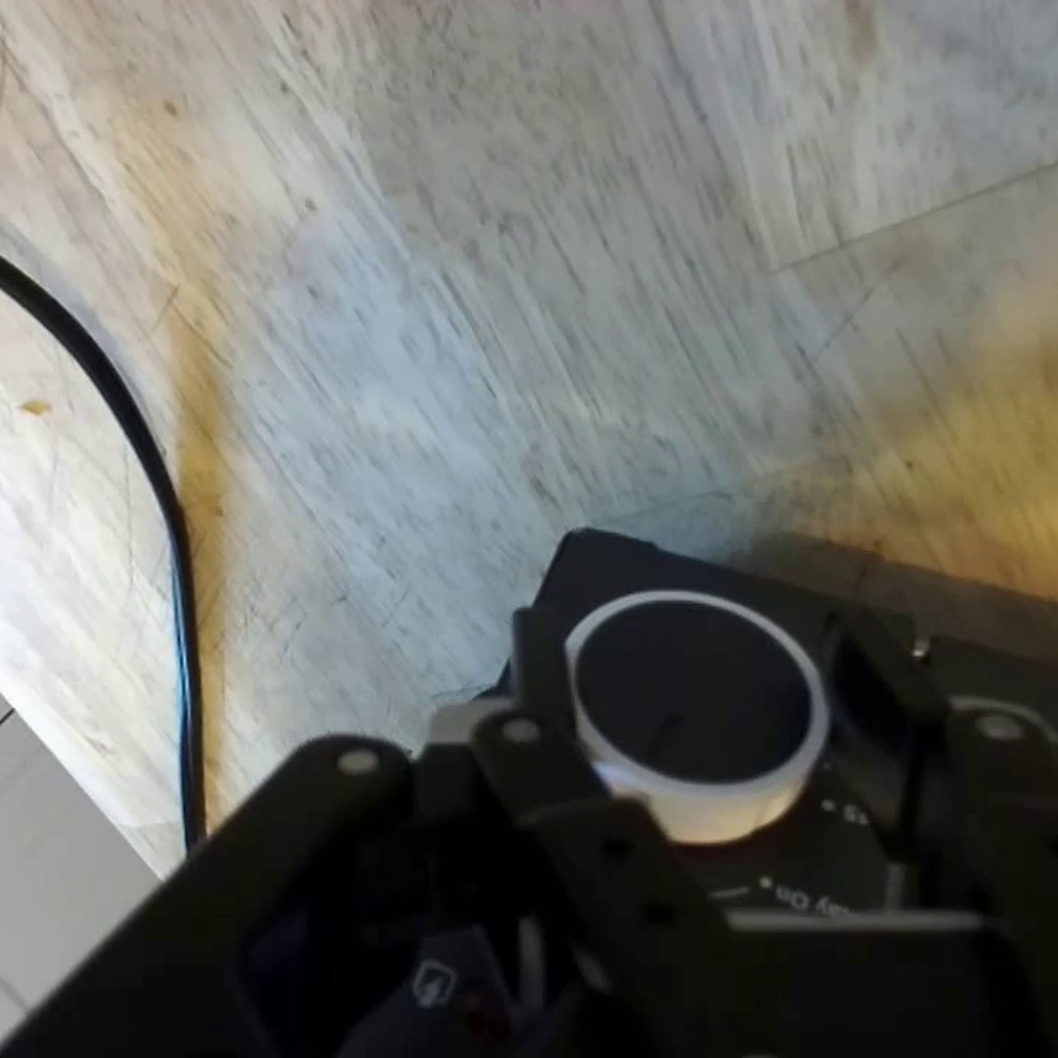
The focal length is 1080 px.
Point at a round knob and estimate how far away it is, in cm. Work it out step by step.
Position in the image: (701, 707)
Opposite edges: (684, 590), (719, 842)
Span in the image = sqrt((719 - 684)**2 + (842 - 590)**2) = 254 px
Physical span ~ 4.4 cm
Distance from the camera = focal length * physical span / span in the image = 1080 * 4.4 / 254 = 18.7 cm
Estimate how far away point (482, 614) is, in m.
0.28
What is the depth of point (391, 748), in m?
0.12
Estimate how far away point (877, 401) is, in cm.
21.5
